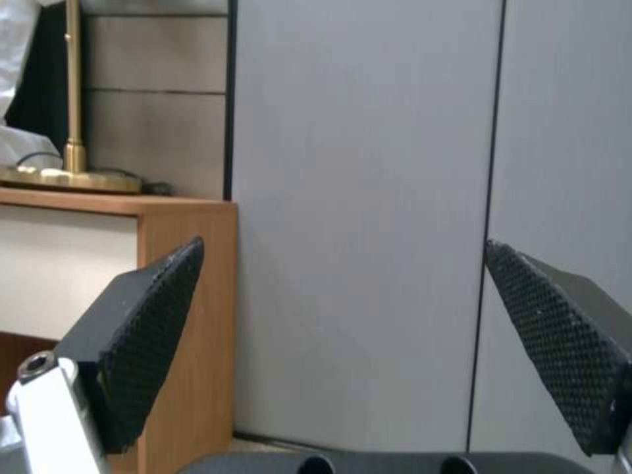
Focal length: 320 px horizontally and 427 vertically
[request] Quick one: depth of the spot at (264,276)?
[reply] 76.5 centimetres
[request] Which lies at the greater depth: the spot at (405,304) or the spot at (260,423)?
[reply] the spot at (260,423)
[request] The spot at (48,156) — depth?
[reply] 68.4 centimetres
